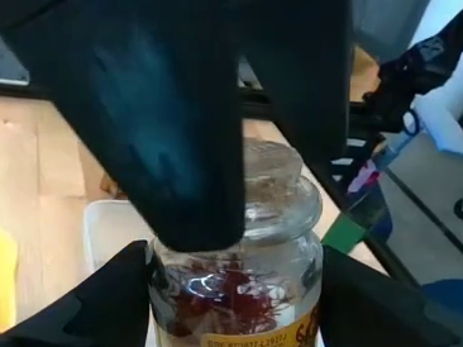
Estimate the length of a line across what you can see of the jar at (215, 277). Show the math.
Real span: about 3.6 cm
Edges: (151, 277), (320, 277)
Span in the image = 320 - 151 = 169 px
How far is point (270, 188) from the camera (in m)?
0.078
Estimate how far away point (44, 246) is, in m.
0.373
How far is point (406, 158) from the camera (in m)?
2.729
